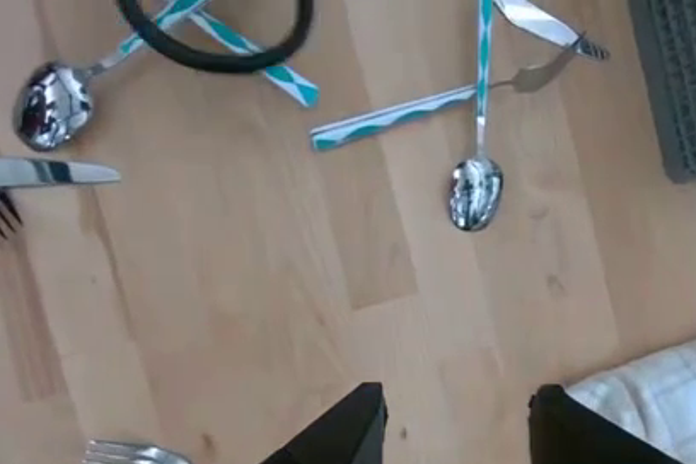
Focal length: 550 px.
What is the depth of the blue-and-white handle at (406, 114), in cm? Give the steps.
Actual size ≈ 11.8 cm
Edges: (313, 141), (475, 95)
Size in the image = √((475 − 313)² + (141 − 95)²) = 168 px
Distance = focal length × actual size / size in the image = 550 × 11.8 / 168 = 38.6 cm
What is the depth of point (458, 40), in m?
0.391
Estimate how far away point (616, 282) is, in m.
0.412
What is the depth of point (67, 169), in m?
0.345
